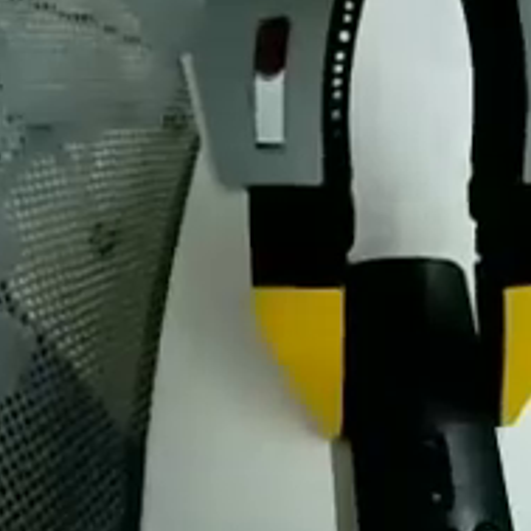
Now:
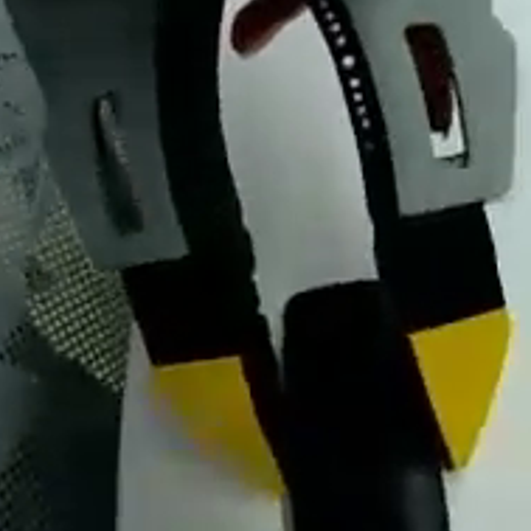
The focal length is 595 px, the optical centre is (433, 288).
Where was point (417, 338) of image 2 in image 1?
[510, 293]
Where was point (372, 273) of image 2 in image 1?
[435, 248]
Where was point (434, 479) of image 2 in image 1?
[487, 432]
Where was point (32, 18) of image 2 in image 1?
out of view
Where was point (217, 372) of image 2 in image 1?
[312, 302]
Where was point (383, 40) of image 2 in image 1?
out of view
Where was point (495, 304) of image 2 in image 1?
out of view
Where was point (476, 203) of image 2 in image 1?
out of view
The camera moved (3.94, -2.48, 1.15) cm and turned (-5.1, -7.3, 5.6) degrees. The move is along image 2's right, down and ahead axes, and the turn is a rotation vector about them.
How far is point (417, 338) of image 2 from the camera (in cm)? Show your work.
Same point in image 1: (510, 293)
Lens distortion: small
With the camera's turn undone = (510, 293) rotated by (5.1, 7.3, -5.6) degrees = (587, 228)
Parallax in x = 587 - 417 = 170 px
Pixels from centre = 587 - 433 = 154 px
Depth = (focal length * move right - pixels from centre * move ahead) / parallax = (595 * 3.94 - 154 * 1.15) / 170 = (2344.3 - 177.1) / 170 = 2167.2 / 170 = 12.7 cm
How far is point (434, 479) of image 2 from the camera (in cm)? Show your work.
Same point in image 1: (487, 432)
Lens distortion: too large to triangulate
Estimated depth ≈ 14.8 cm
